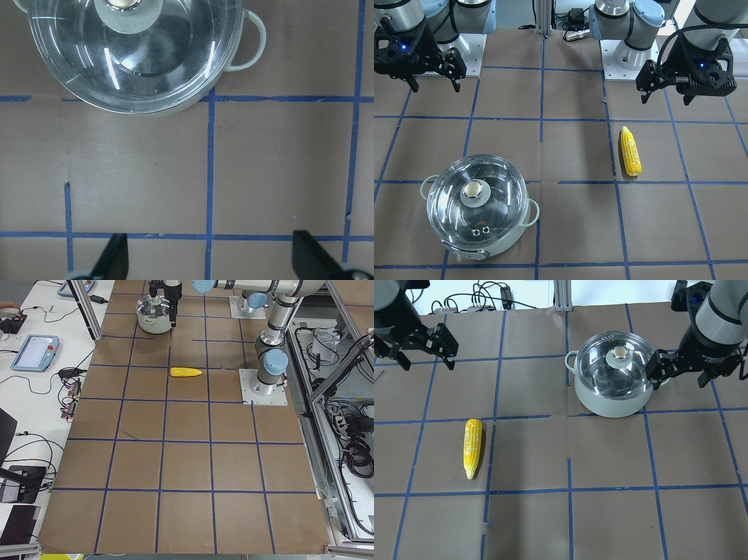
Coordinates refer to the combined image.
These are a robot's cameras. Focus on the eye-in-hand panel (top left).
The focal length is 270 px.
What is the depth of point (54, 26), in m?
0.323
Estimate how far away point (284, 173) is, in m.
0.455
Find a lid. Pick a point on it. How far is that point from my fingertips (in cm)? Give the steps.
Where the fingertips would meet: at (208, 239), depth ≈ 16.0 cm
Lid: at (135, 52), depth ≈ 41.3 cm
Ahead = object depth − fingertip depth = 41.3 − 16.0 = 25.3 cm
Right of the fingertips ≈ -9.5 cm
Down from the fingertips ≈ -19.1 cm
Distance = √(ahead² + right² + down²) = √(25.3² + (-9.5)² + (-19.1)²) = 33.1 cm
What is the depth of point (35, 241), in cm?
47.5
